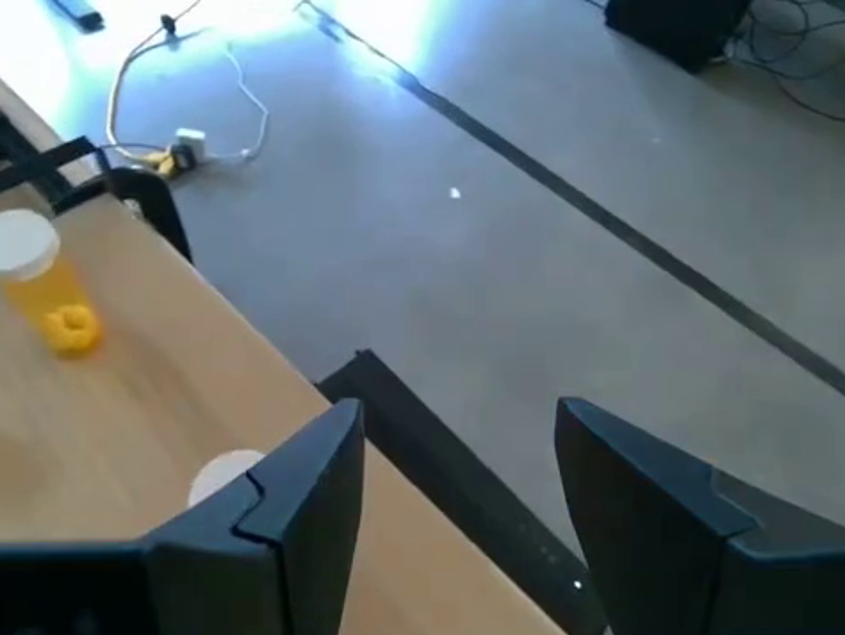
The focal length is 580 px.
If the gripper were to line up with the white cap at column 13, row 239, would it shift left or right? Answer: left
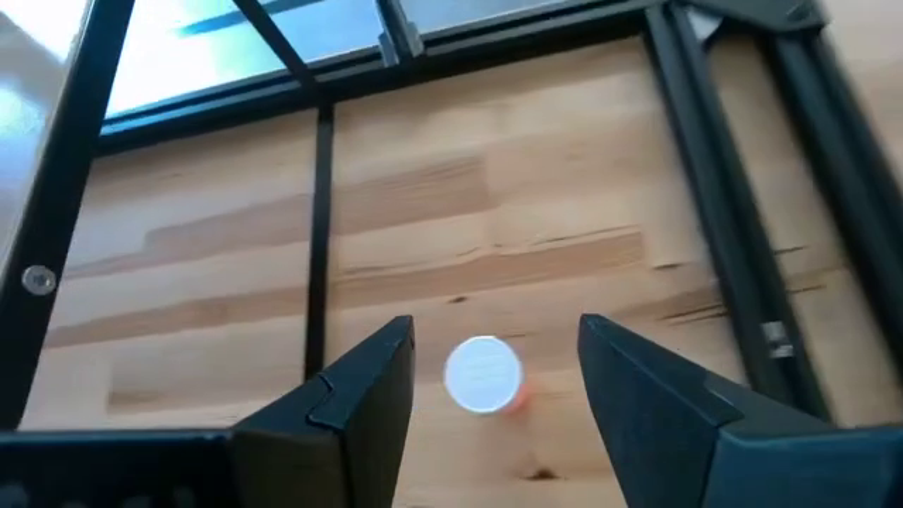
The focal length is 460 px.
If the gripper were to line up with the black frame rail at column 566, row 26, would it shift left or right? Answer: right
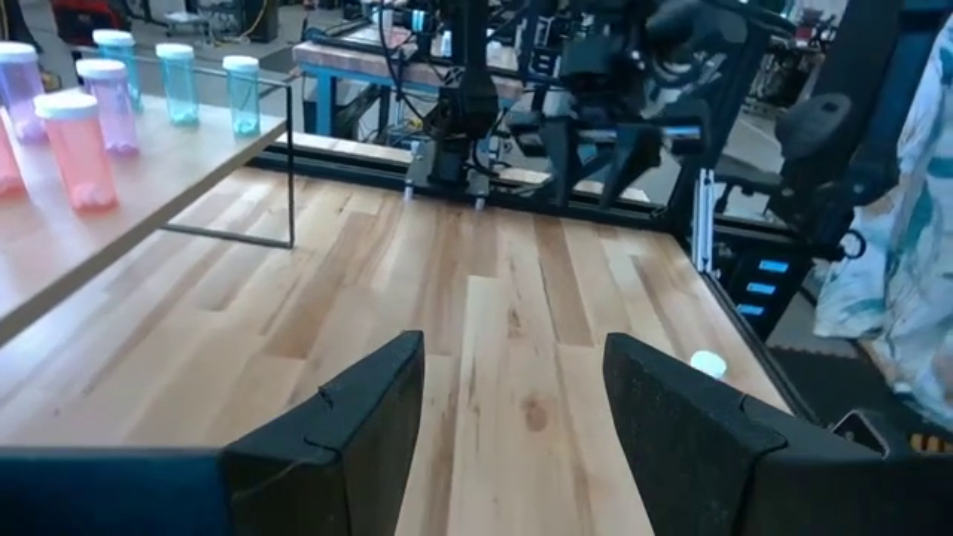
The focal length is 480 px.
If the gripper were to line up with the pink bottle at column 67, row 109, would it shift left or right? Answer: left
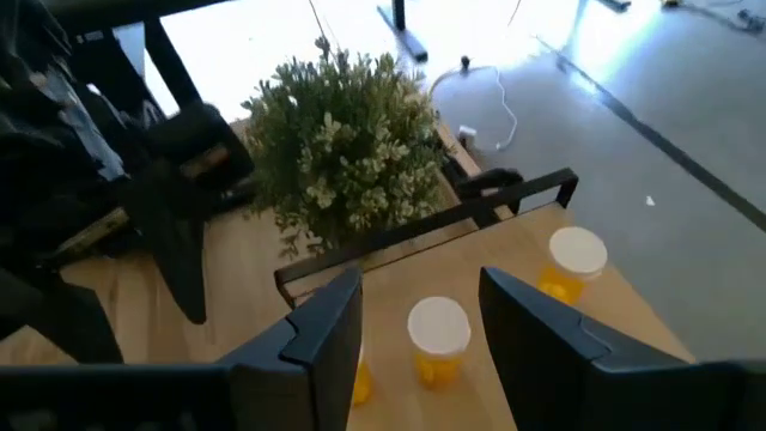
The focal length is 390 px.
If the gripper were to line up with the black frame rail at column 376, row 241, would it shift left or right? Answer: left
